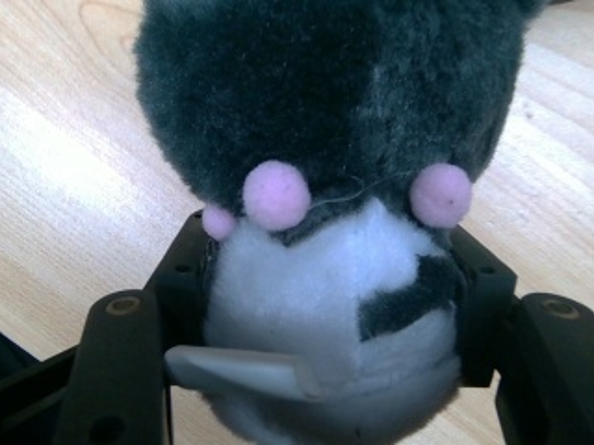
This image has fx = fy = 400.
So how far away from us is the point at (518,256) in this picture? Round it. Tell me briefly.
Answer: Approximately 7 in.
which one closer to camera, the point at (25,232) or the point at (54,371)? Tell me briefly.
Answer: The point at (54,371), by the look of it.
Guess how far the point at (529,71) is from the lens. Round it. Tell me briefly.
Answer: Depth: 6 in.
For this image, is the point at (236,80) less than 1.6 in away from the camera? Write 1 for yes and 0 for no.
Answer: 0
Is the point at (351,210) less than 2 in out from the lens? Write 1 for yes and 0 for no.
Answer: 0
